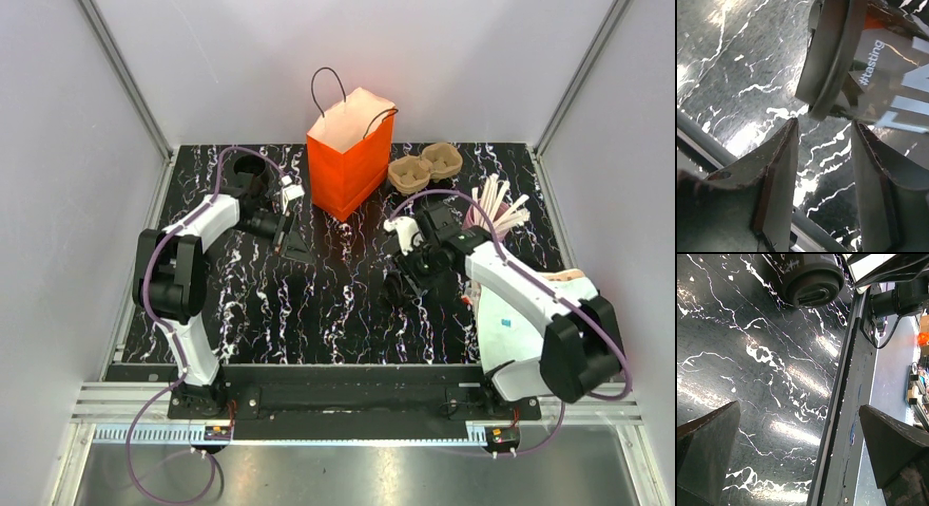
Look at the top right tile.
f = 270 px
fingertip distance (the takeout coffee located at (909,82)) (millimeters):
51
